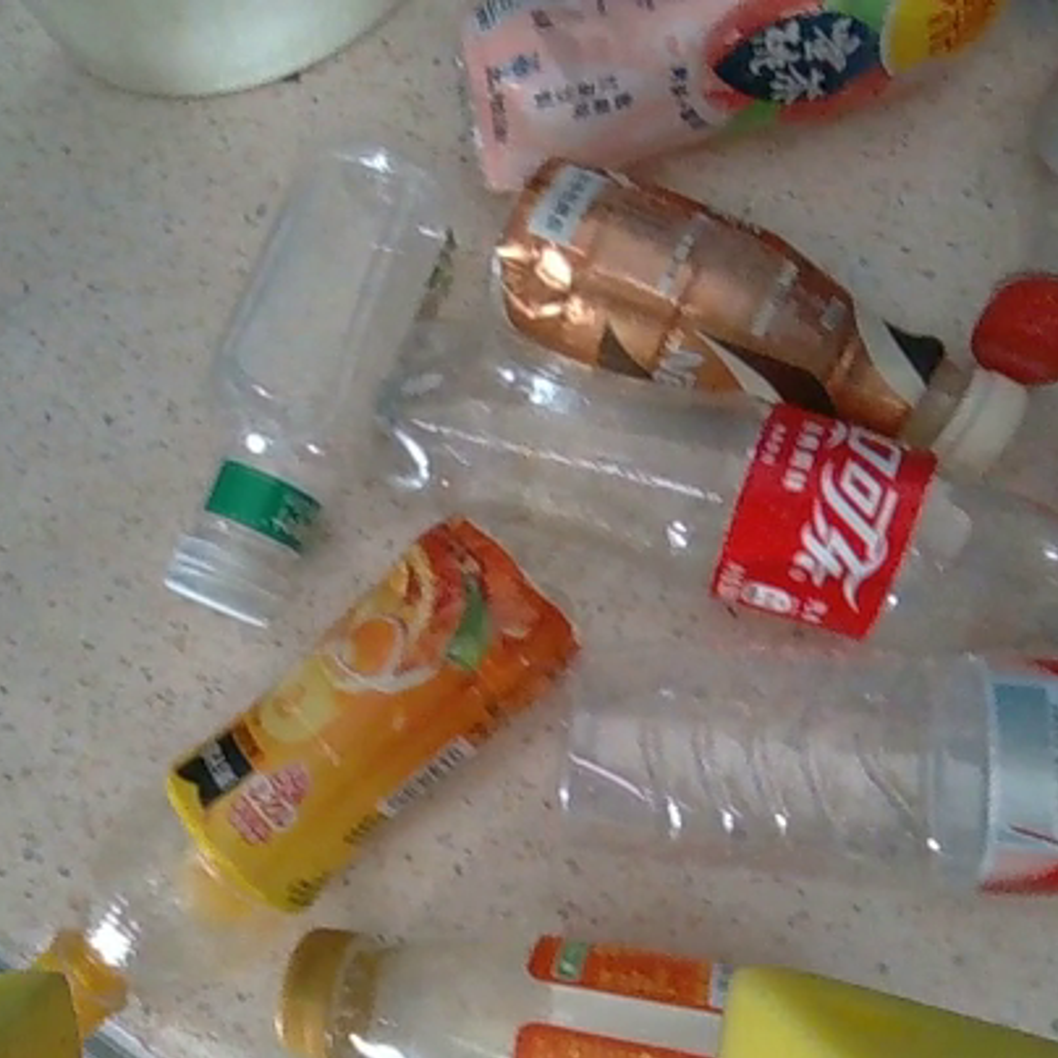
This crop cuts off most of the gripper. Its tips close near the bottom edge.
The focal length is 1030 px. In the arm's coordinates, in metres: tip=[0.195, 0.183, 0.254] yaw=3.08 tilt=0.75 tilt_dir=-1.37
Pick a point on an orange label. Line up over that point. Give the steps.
Orange label: pixel (587, 1051)
Where the gripper would land: (564, 943)
Gap right in the picture ≈ 0.007 m
Gap up in the picture ≈ -0.026 m
Picture right, in the arm's axes = (cos(yaw), sin(yaw)) = (cos(3.08), sin(3.08)) = (-0.998, 0.062)
Picture up, in the arm's axes = (-sin(yaw), cos(yaw)) = (-0.062, -0.998)
Move = gap right · picture right + gap up · picture up = 0.007 · (-0.998, 0.062) + (-0.026) · (-0.062, -0.998) = (-0.005, 0.026) m
Goal = tip + move = (0.195, 0.183) + (-0.005, 0.026) = (0.190, 0.209) m
Length of the move = √((-0.005)² + 0.026²) = 0.026 m
Lined up to begin with (within 0.02 m)? 0.026 ≥ 0.02, so no
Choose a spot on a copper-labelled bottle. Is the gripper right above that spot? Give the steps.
Copper-labelled bottle: pixel (692, 276)
Where the gripper would land: (564, 943)
Gap right in the picture ≈ 0.050 m
Gap up in the picture ≈ 0.191 m
Picture right, in the arm's axes = (cos(yaw), sin(yaw)) = (cos(3.08), sin(3.08)) = (-0.998, 0.062)
Picture up, in the arm's axes = (-sin(yaw), cos(yaw)) = (-0.062, -0.998)
Move = gap right · picture right + gap up · picture up = 0.050 · (-0.998, 0.062) + 0.191 · (-0.062, -0.998) = (-0.062, -0.188) m
Goal = tip + move = (0.195, 0.183) + (-0.062, -0.188) = (0.133, -0.005) m
Length of the move = √((-0.062)² + (-0.188)²) = 0.198 m
Lined up (within 0.02 m)? 0.198 ≥ 0.02, so no
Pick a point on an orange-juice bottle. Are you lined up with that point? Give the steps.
Orange-juice bottle: pixel (378, 711)
Where the gripper would land: (564, 943)
Gap right in the picture ≈ -0.048 m
Gap up in the picture ≈ 0.065 m
Picture right, in the arm's axes = (cos(yaw), sin(yaw)) = (cos(3.08), sin(3.08)) = (-0.998, 0.062)
Picture up, in the arm's axes = (-sin(yaw), cos(yaw)) = (-0.062, -0.998)
Move = gap right · picture right + gap up · picture up = -0.048 · (-0.998, 0.062) + 0.065 · (-0.062, -0.998) = (0.044, -0.068) m
Goal = tip + move = (0.195, 0.183) + (0.044, -0.068) = (0.239, 0.115) m
Length of the move = √(0.044² + (-0.068)²) = 0.081 m
Lined up (within 0.02 m)? 0.081 ≥ 0.02, so no
